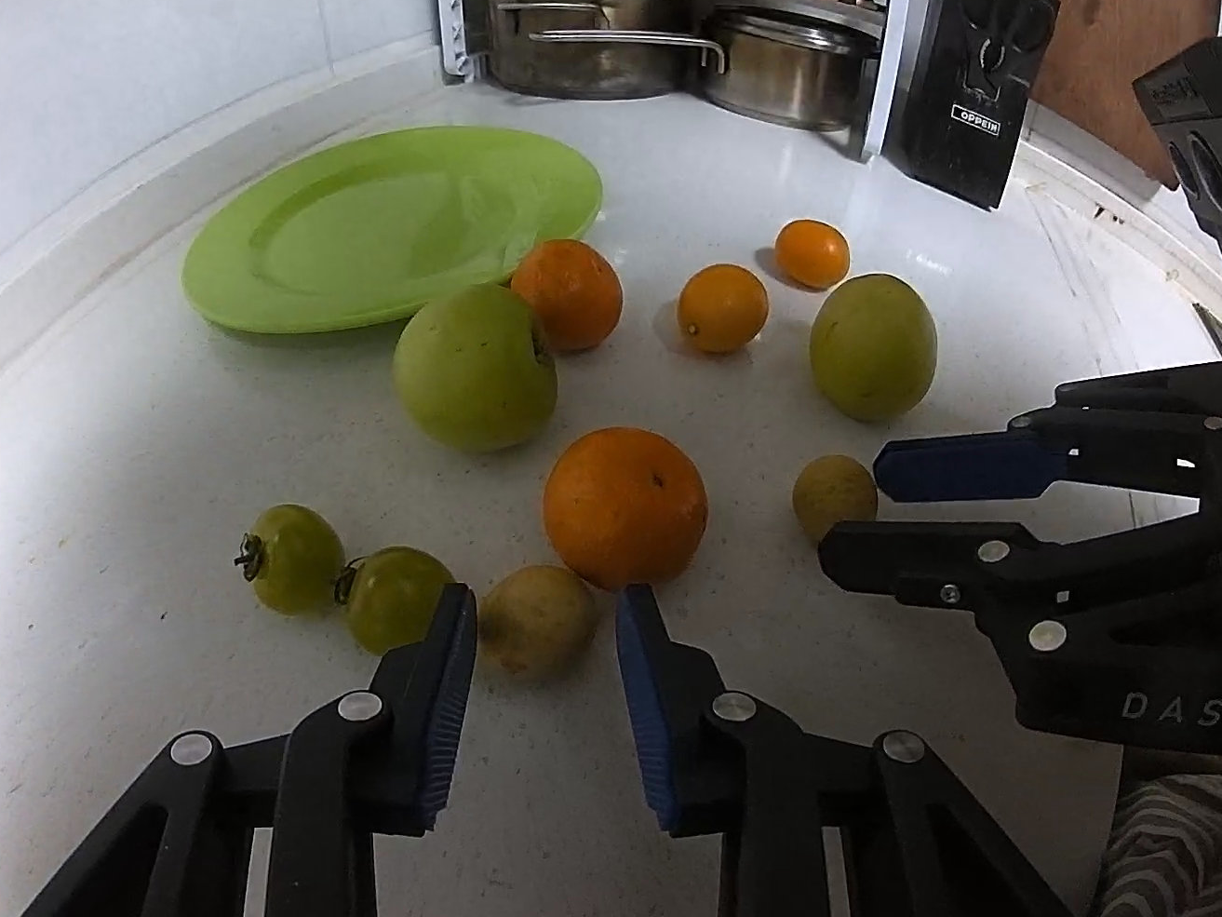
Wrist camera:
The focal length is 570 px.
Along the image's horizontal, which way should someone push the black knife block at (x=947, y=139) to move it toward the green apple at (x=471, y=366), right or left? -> left
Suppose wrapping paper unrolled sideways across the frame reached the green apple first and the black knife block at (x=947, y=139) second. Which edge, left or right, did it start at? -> left
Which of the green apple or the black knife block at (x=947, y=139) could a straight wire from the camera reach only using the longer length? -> the black knife block
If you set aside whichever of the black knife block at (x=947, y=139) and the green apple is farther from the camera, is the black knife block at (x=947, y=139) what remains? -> no
